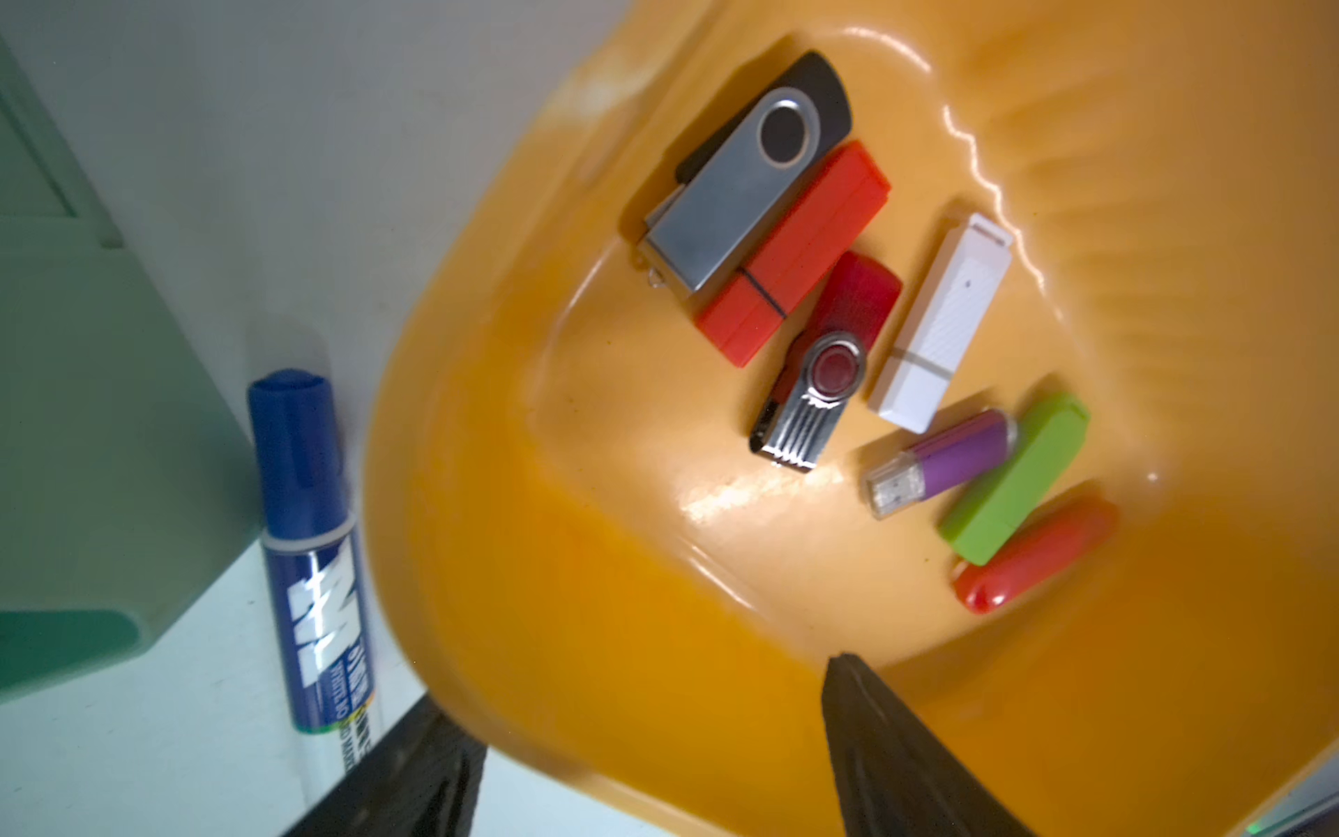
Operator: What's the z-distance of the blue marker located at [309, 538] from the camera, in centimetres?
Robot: Around 10 centimetres.
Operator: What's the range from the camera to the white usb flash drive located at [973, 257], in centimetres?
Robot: Around 11 centimetres.
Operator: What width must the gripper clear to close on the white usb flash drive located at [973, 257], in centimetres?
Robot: Around 2 centimetres.
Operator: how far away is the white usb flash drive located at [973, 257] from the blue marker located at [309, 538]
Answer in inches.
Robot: Around 7 inches.
